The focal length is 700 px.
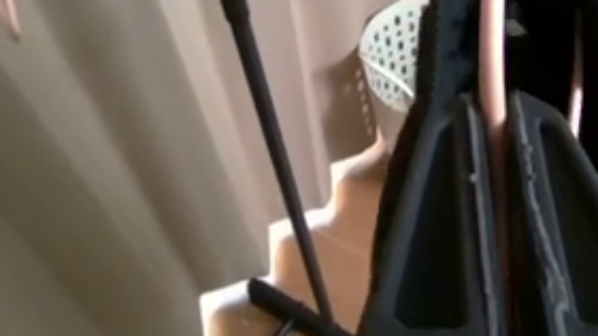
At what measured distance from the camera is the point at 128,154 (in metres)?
1.08

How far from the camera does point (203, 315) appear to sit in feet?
4.55

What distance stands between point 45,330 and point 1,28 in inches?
17.36

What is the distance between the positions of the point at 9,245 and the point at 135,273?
0.20 meters

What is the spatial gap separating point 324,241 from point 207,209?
1.111 ft

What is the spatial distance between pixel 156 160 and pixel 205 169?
0.253ft

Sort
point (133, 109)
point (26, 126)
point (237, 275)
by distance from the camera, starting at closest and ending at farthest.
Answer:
point (26, 126), point (133, 109), point (237, 275)

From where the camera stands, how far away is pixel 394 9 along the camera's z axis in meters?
1.43

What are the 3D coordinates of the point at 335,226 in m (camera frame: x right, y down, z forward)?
(0.081, 0.124, 1.498)

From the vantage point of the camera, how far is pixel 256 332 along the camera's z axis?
1.36 m

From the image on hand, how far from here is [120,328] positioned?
120.6 cm

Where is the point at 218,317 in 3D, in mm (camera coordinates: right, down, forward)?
(-147, 288, 1397)

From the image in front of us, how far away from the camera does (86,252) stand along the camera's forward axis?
1.06m

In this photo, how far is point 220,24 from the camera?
111.2cm

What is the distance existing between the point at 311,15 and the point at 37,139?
1.717 feet

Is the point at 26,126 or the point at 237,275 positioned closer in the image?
the point at 26,126

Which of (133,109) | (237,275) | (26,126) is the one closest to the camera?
(26,126)

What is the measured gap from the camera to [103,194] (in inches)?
39.53

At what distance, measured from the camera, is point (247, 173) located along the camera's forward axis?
4.398 ft

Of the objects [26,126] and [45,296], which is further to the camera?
[45,296]

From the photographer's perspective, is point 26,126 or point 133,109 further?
point 133,109

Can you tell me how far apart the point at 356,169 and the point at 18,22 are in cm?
86.5

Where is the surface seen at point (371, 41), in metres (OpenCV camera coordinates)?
(0.150, -0.260, 1.412)
